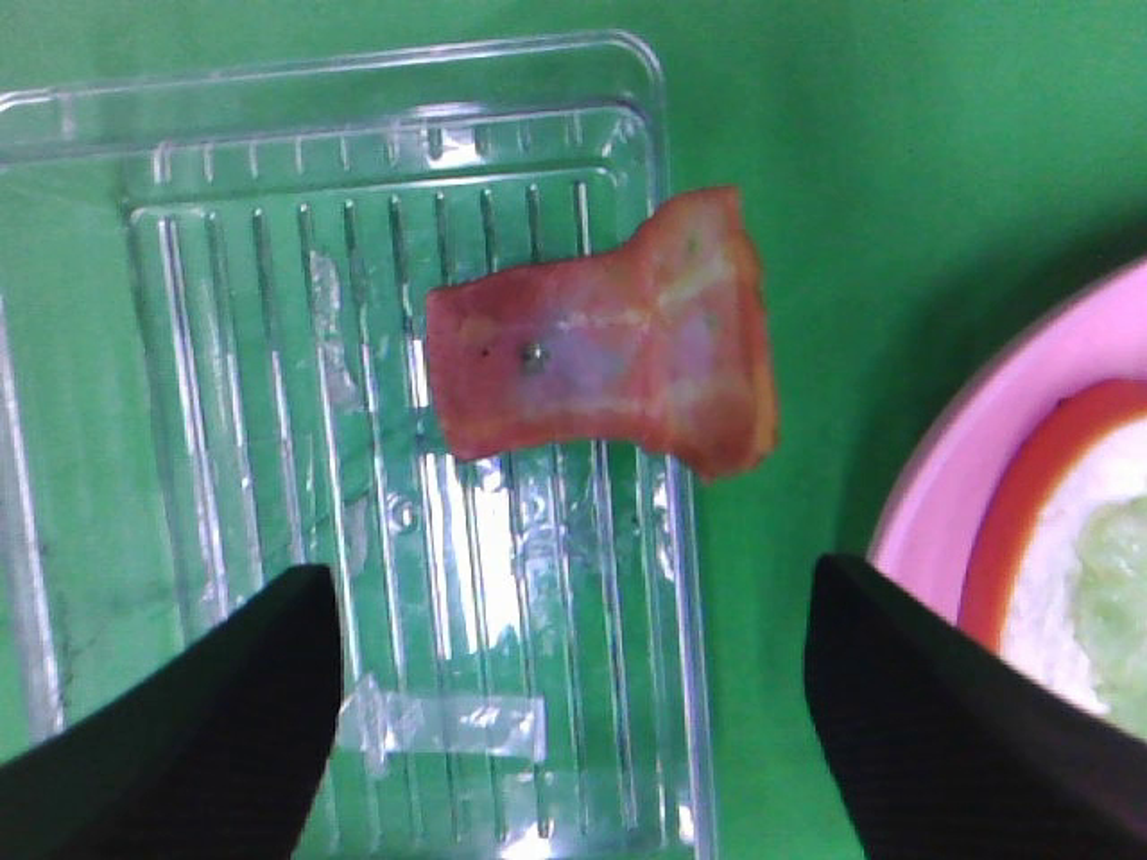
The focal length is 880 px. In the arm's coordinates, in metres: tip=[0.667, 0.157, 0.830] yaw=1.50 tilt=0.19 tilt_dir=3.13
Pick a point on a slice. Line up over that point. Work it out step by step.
Slice: pixel (612, 375)
Spot straight below the gripper: (566, 452)
Offset right in the image ≈ 0.011 m
Offset up in the image ≈ 0.020 m
Image right, in the arm's axes = (cos(yaw), sin(yaw)) = (cos(1.50), sin(1.50)) = (0.071, 0.997)
Image up, in the arm's axes = (-sin(yaw), cos(yaw)) = (-0.997, 0.071)
Move = offset right × image right + offset up × image up = 0.011 × (0.071, 0.997) + 0.020 × (-0.997, 0.071) = (-0.019, 0.012) m
New position = tip + move = (0.667, 0.157) + (-0.019, 0.012) = (0.648, 0.169) m
Length of the move = √((-0.019)² + 0.012²) = 0.022 m
Lined up before the move (within 0.02 m)? 0.022 ≥ 0.02, so no
